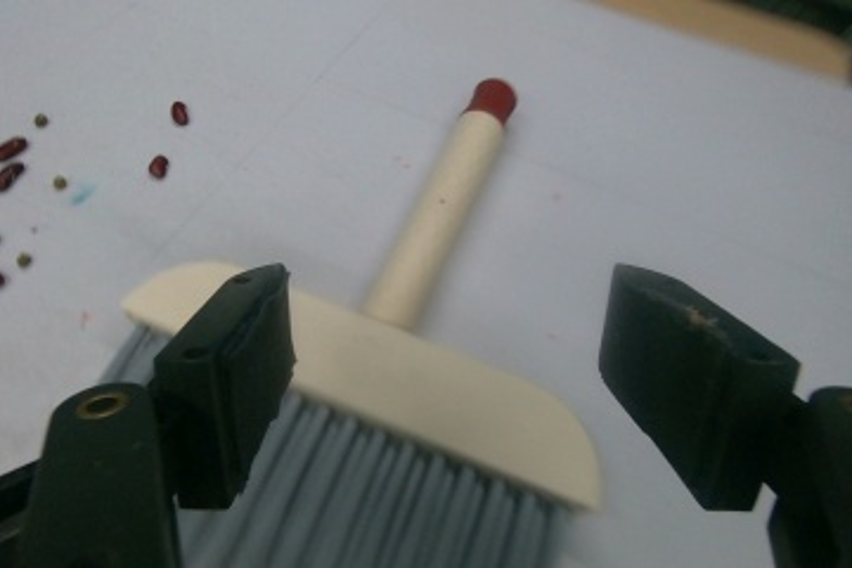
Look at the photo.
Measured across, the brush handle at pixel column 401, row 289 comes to 2cm.
